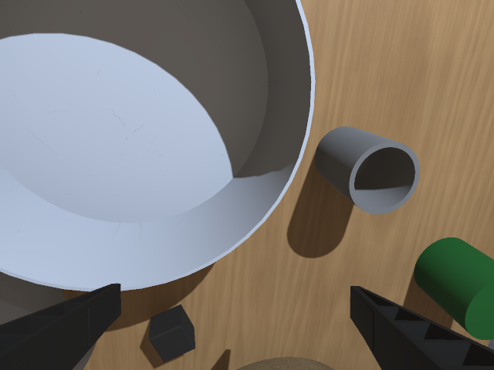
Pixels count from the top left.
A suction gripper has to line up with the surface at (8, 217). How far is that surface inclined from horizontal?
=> 88 degrees
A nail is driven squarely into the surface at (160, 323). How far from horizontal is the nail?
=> 0 degrees
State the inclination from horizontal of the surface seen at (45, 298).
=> 90 degrees
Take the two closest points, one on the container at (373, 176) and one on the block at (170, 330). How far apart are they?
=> 0.15 m
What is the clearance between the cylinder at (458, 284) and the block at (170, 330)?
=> 0.19 m
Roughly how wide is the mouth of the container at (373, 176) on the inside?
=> 0.04 m
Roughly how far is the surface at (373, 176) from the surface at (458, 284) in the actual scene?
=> 0.11 m
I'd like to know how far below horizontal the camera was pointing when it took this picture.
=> 68 degrees
